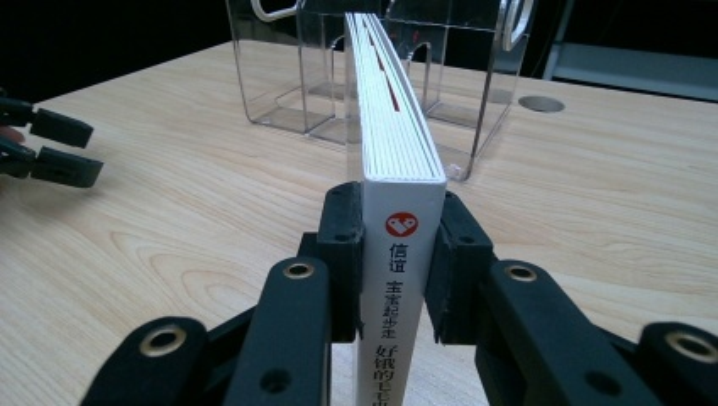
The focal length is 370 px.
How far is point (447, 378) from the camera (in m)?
0.169
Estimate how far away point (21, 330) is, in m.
0.194
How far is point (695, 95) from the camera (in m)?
1.427
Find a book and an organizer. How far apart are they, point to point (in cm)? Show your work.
Book: at (393, 127), depth: about 8.8 cm
Organizer: at (288, 93), depth: about 42.8 cm
Offset in the image plane: about 14.1 cm
Depth offset = 42.8 - 8.8 = 34.0 cm
Total distance = sqrt(offset in the image plane^2 + depth offset^2) = sqrt(14.1^2 + 34.0^2) = 36.8 cm
